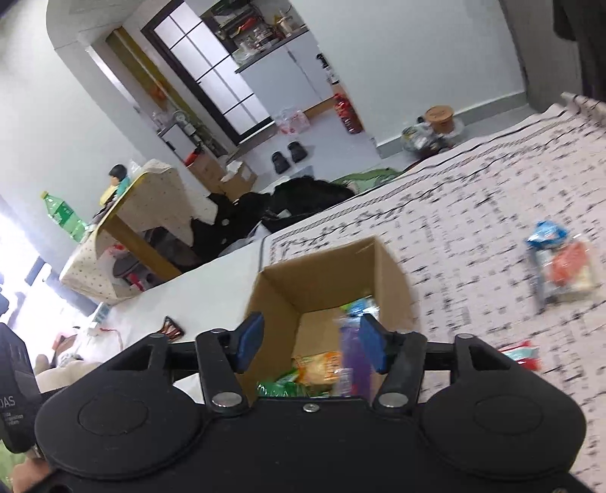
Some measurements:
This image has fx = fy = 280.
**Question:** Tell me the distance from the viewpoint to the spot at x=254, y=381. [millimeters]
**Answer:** That's 279 mm.

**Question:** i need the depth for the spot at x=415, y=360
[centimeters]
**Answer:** 7.4 cm.

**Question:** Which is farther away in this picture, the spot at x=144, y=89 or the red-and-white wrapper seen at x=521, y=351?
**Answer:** The spot at x=144, y=89 is farther.

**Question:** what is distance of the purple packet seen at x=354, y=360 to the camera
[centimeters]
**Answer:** I'd estimate 23.7 cm.

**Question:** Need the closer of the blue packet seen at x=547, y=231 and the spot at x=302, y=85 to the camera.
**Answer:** I'd say the blue packet seen at x=547, y=231.

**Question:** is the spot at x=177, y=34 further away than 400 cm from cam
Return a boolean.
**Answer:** false

